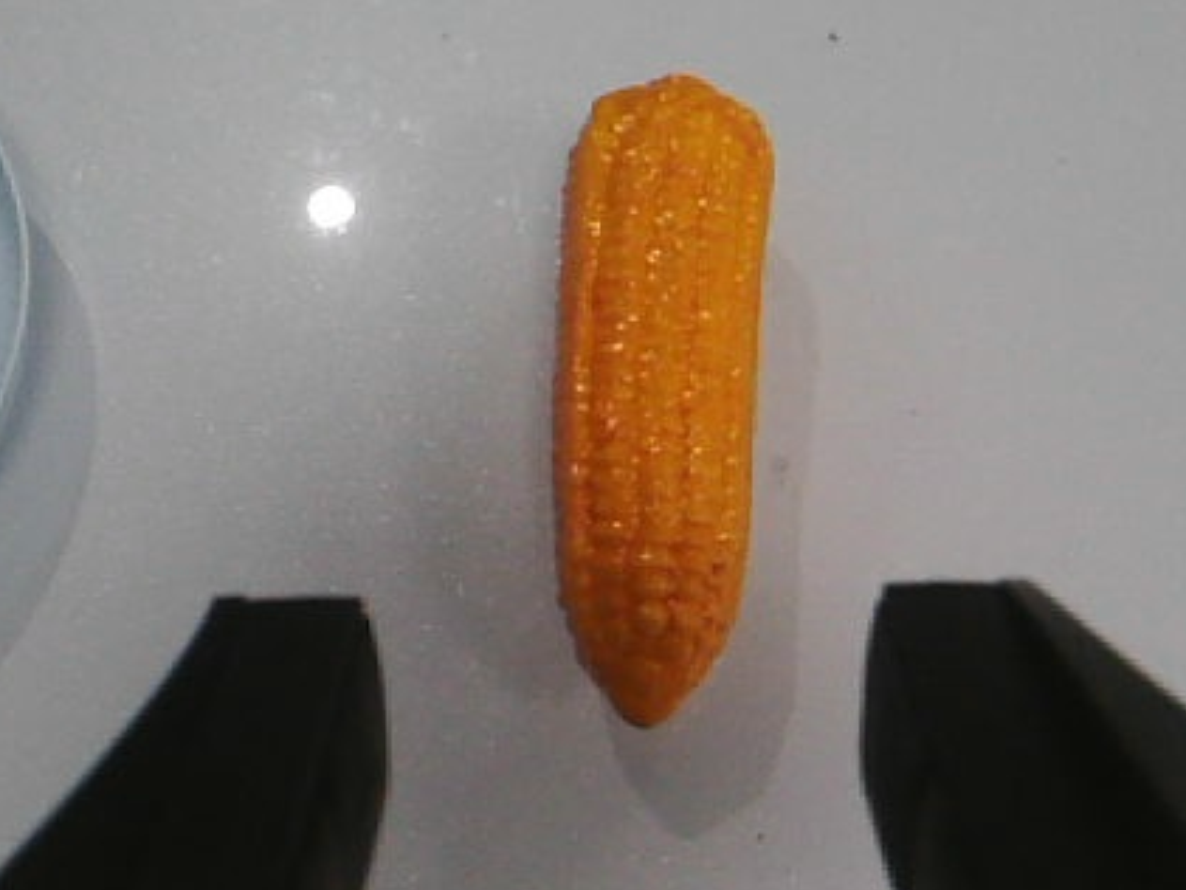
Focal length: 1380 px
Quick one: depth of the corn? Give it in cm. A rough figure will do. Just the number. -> 29
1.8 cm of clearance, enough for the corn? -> no
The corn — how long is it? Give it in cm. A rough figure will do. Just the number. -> 13
